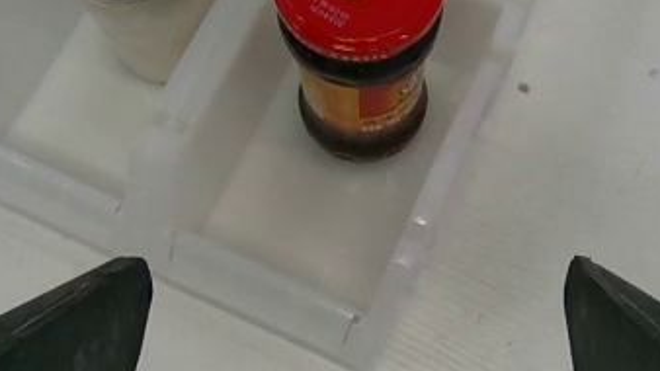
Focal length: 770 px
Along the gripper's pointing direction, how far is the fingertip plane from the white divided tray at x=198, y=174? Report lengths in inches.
It's 6.4 inches.
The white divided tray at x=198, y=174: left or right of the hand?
Easy: left.
